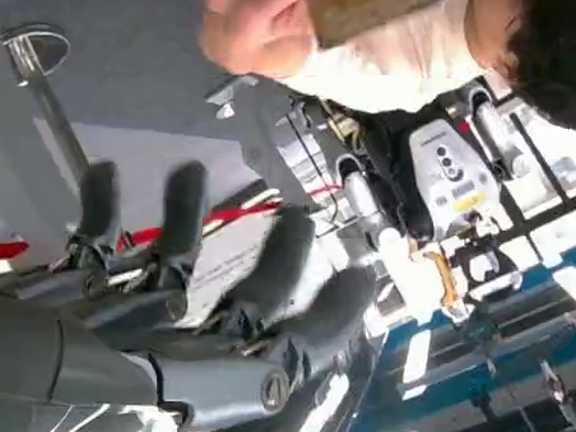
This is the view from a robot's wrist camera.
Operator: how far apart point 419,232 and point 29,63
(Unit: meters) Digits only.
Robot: 1.62
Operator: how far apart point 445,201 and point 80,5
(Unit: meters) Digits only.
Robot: 1.56
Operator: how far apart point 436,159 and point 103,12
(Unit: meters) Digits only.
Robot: 1.45
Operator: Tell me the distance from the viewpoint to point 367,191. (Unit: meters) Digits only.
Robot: 1.97
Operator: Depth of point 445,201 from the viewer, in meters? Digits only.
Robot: 1.95
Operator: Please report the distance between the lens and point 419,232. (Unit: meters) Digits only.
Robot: 2.01
